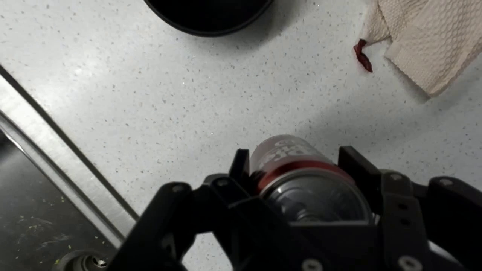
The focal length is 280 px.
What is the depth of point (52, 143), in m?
0.294
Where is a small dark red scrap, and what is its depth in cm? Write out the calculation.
Pixel: (362, 56)
Edges: (359, 40), (365, 68)
Apparent span = √((365 - 359)² + (68 - 40)²) = 29 px
True span ≈ 3.0 cm
Distance from the camera = focal length · true span / apparent span = 280 · 3.0 / 29 = 29.0 cm
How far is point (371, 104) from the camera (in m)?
0.304
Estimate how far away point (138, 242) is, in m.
0.088
